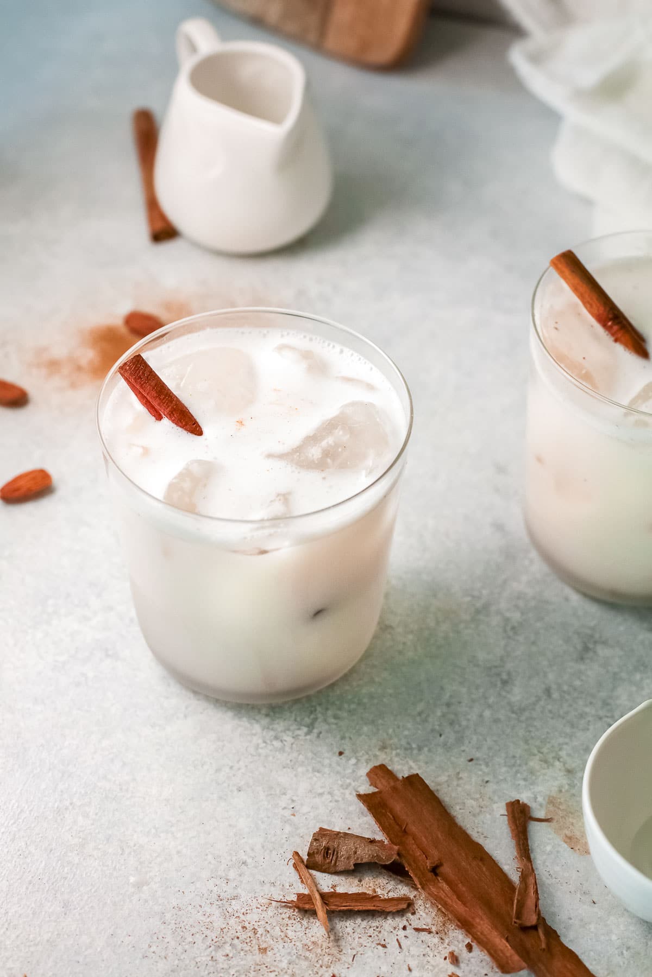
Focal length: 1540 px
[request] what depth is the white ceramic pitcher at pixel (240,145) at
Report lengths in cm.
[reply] 60.2
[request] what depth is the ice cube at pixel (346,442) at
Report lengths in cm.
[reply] 43.2
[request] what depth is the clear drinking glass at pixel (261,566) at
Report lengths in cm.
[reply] 41.9
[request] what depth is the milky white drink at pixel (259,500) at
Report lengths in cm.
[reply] 42.0
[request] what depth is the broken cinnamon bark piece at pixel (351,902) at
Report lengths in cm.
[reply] 43.7
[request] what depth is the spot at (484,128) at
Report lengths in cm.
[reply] 73.1
